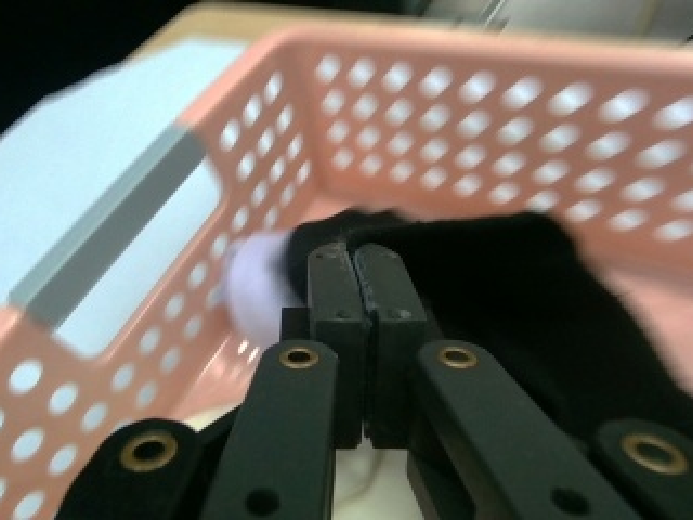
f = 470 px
1. Tell me the distance from the viewpoint to the spot at pixel (35, 345). Round it. Use a full sentence.
In camera coordinates, the spot at pixel (35, 345) has a depth of 13 cm.
2. Relative to the camera, is the spot at pixel (393, 310) farther off than the spot at pixel (471, 206)? Answer yes or no.
no
3. What's the spatial distance between the lilac cloth at (260, 284) and the black cloth at (529, 293)? Round it. Use a full sentence.
The black cloth at (529, 293) lies at a distance from the lilac cloth at (260, 284) of about 9 cm.
